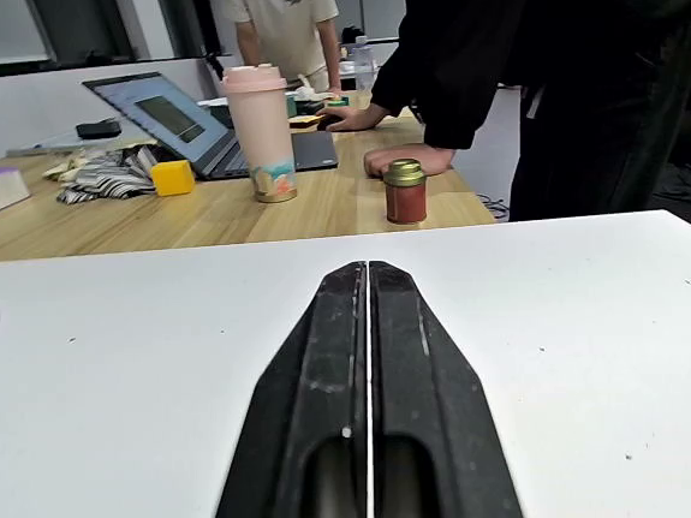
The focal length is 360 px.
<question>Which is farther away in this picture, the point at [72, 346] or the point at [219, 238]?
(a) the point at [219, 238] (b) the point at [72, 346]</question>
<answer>(a)</answer>
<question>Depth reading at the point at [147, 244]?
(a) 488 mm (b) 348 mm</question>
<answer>(a)</answer>
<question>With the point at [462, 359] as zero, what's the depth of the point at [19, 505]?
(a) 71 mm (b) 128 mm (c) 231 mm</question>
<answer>(b)</answer>
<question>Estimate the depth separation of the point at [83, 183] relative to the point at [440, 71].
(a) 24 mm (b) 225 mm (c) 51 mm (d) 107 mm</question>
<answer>(d)</answer>
